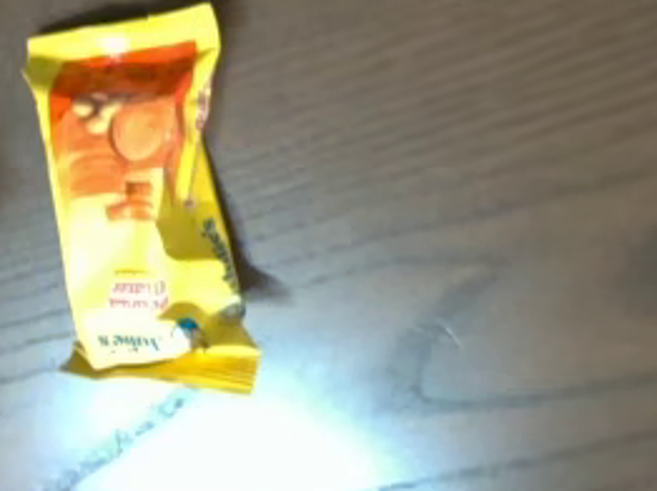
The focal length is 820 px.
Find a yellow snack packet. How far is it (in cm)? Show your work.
Pixel: (119, 76)
Edge pixels: (118, 23), (164, 379)
Apparent size = √((164 - 118)² + (379 - 23)²) = 359 px
Physical size ≈ 11.2 cm
Depth = focal length · physical size / apparent size = 820 · 11.2 / 359 = 25.6 cm
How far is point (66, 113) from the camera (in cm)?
24.6
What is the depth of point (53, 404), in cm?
28.4
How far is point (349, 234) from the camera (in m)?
0.28
